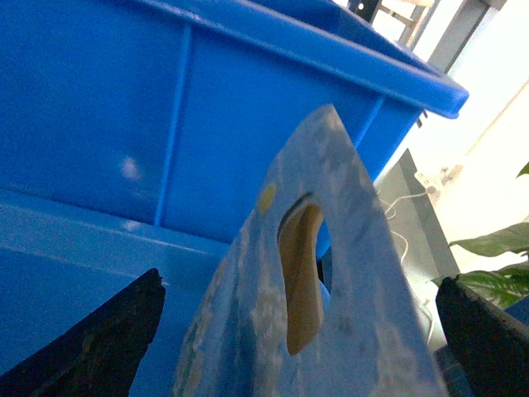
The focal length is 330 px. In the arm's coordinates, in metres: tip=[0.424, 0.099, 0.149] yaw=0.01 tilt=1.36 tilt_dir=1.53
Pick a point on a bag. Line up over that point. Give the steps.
Bag: at (263, 338)
Spot straight below the gripper: (302, 280)
Error right in the picture ≈ -0.008 m
Error up in the picture ≈ -0.012 m
Picture right, in the arm's axes = (cos(yaw), sin(yaw)) = (cos(0.01), sin(0.01)) = (1.000, 0.010)
Picture up, in the arm's axes = (-sin(yaw), cos(yaw)) = (-0.010, 1.000)
Move = error right × picture right + error up × picture up = -0.008 × (1.000, 0.010) + (-0.012) × (-0.010, 1.000) = (-0.008, -0.012) m
Target = tip + move = (0.424, 0.099) + (-0.008, -0.012) = (0.416, 0.087) m
Distance to move = √((-0.008)² + (-0.012)²) = 0.014 m
Lined up to begin with (within 0.02 m)? 0.014 < 0.02, so yes
